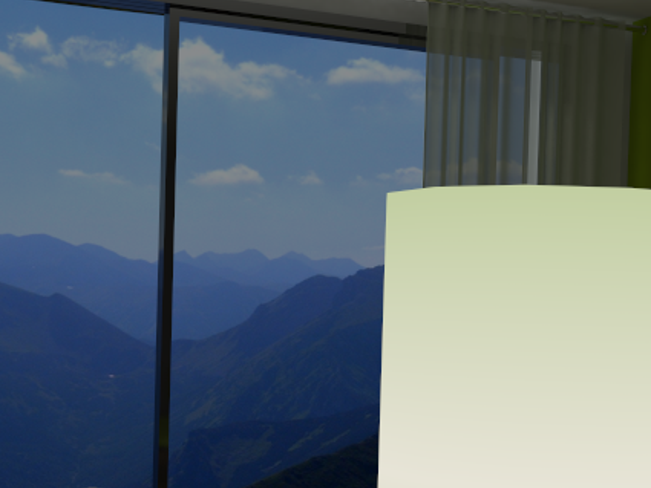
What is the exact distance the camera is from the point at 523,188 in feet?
2.86

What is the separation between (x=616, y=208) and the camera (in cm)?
86

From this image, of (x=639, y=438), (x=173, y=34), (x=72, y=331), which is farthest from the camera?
(x=72, y=331)

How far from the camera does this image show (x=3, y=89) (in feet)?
38.8

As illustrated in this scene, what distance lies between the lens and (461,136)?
6216 mm

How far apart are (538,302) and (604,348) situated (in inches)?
2.0

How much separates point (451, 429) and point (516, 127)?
5497 mm

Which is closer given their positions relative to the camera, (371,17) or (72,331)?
(371,17)

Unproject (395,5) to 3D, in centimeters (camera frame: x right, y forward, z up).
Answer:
(33, 626, 108)

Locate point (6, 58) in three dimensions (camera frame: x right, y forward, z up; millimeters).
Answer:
(-2595, 11836, 1508)

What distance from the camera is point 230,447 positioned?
12.1 m

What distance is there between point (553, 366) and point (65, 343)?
11304mm

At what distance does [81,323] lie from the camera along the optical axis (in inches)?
470

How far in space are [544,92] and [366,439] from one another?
20.8 ft

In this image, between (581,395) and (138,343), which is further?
(138,343)

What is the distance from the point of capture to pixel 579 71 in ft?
21.0

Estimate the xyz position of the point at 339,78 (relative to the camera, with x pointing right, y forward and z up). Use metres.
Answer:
(0.14, 12.33, 1.46)

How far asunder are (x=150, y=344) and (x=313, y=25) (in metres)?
6.36

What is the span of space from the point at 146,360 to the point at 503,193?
11.4m

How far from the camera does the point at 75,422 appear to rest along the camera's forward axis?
11888 mm

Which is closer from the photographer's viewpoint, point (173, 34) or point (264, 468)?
point (173, 34)

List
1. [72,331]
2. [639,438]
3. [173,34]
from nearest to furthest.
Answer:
[639,438]
[173,34]
[72,331]

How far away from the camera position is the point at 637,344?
858mm
